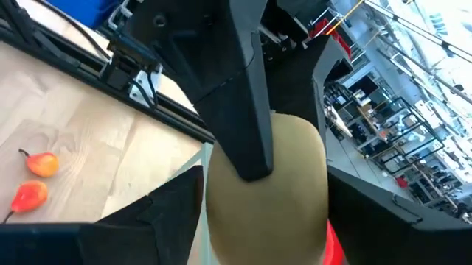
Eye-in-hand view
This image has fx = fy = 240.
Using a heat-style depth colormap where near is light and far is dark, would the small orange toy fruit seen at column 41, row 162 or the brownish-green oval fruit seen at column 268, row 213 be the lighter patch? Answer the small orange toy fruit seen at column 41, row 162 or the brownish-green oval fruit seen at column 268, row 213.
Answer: the brownish-green oval fruit
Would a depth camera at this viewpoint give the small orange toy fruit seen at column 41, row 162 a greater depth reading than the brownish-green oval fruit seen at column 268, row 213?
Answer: yes
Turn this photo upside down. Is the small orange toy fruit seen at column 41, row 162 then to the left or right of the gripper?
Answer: right
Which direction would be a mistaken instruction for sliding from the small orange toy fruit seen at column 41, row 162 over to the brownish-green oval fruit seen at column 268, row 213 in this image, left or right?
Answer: left
